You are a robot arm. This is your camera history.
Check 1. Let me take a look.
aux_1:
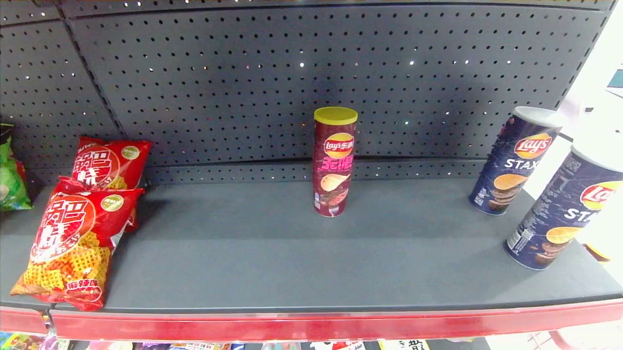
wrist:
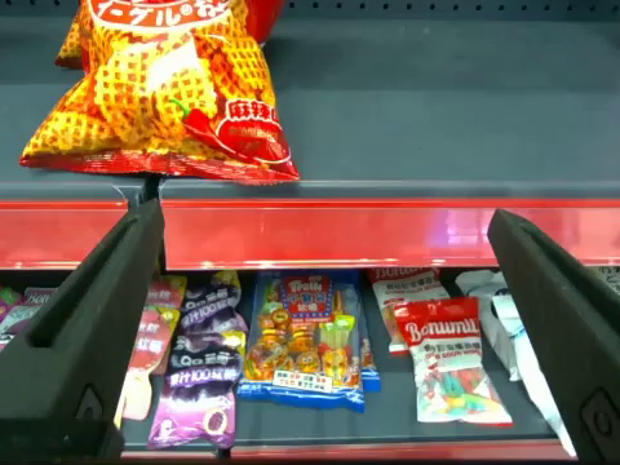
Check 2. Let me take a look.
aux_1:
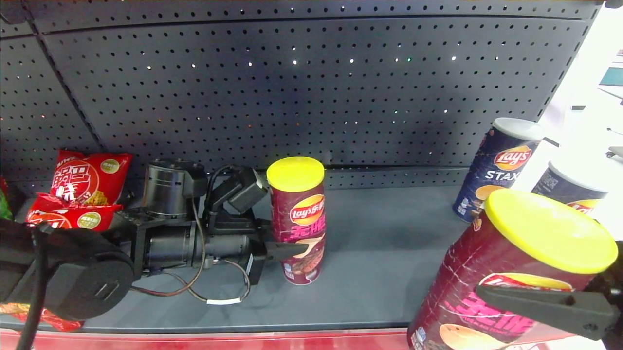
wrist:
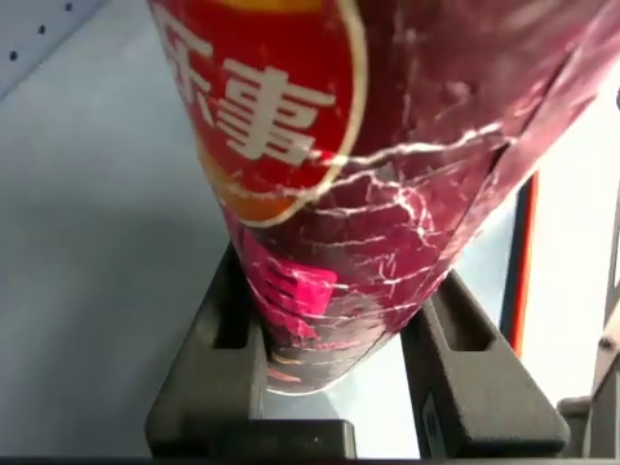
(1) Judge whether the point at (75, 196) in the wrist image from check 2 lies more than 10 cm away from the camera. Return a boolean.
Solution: True
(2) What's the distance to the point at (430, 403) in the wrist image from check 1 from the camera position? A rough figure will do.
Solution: 54 cm.
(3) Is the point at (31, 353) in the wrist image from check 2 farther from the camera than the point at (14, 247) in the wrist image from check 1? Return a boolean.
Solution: False
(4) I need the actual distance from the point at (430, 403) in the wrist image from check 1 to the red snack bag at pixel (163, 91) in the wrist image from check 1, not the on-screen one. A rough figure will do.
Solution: 49 cm.
